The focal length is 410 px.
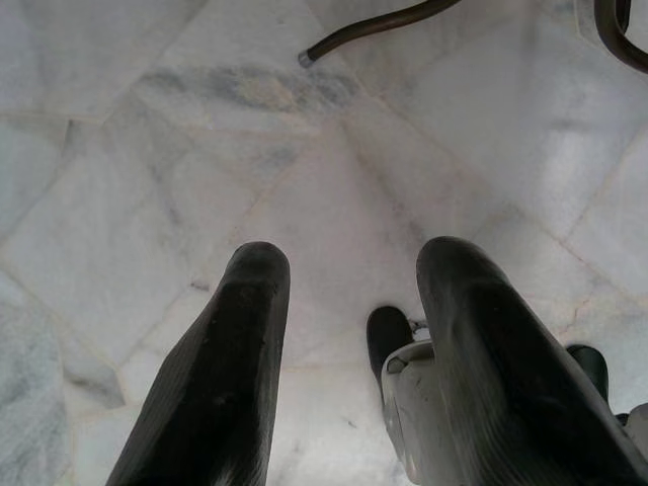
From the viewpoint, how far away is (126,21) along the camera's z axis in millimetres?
774

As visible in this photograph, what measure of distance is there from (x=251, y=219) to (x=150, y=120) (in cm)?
26.2

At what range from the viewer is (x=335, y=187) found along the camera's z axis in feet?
2.229

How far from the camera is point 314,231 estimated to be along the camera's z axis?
67.5 cm

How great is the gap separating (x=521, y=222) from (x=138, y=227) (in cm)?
64.0

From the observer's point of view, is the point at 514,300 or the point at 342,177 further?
the point at 342,177

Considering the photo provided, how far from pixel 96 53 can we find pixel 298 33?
1.278ft

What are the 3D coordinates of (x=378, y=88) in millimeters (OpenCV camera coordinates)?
(88, -257, 691)

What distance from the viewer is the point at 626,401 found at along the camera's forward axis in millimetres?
612

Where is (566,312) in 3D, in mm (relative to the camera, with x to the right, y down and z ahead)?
(374, 112, 632)

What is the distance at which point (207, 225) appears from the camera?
694mm

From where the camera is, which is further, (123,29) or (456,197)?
(123,29)

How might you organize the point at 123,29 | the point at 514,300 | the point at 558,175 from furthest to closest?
the point at 123,29 → the point at 558,175 → the point at 514,300

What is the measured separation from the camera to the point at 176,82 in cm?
73.3

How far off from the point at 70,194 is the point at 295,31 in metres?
0.493

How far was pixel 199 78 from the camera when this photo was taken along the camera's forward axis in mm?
728

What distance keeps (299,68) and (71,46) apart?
45.8cm

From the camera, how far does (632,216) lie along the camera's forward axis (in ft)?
2.100

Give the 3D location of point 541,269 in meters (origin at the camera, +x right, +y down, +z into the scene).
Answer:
(0.339, 0.046, 0.642)

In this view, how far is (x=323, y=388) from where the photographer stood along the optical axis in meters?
0.648

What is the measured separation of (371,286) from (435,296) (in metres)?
0.572

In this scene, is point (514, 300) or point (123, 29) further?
point (123, 29)

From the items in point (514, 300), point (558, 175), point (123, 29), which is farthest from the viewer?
point (123, 29)
